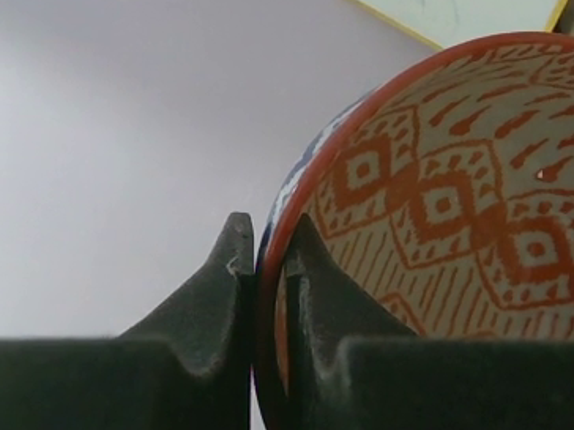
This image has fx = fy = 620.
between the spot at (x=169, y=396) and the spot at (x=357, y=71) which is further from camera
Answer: the spot at (x=357, y=71)
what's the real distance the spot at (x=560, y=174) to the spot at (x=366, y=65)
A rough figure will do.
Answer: 455 mm
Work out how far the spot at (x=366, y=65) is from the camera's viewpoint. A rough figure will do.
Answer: 599 mm
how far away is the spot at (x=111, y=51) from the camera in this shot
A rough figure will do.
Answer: 645 mm
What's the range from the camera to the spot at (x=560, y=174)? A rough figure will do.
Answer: 165 mm
